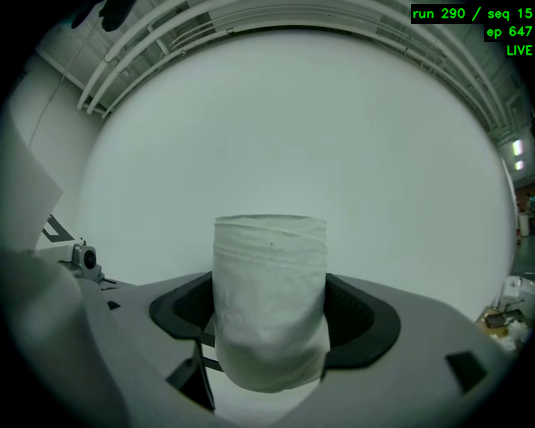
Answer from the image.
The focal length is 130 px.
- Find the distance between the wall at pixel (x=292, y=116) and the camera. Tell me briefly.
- Looks like 23.5 cm.
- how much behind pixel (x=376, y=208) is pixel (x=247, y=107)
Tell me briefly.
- My estimate is 6.9 cm.
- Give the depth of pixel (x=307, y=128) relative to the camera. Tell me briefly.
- That's 22.6 cm.
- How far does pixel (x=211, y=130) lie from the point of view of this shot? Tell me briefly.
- That's 25.3 cm.
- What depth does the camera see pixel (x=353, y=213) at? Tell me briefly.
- Approximately 18.9 cm.
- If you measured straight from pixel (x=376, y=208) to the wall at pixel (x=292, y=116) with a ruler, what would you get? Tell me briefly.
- Best guess: 25.0 cm.
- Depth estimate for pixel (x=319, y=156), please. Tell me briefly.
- That's 21.3 cm.
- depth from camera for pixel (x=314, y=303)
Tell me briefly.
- I'd say 6.4 cm.
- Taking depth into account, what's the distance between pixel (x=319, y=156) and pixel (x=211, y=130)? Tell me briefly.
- Somewhere around 24.6 cm.
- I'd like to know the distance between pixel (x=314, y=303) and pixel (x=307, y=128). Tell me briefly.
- Somewhere around 28.5 cm.
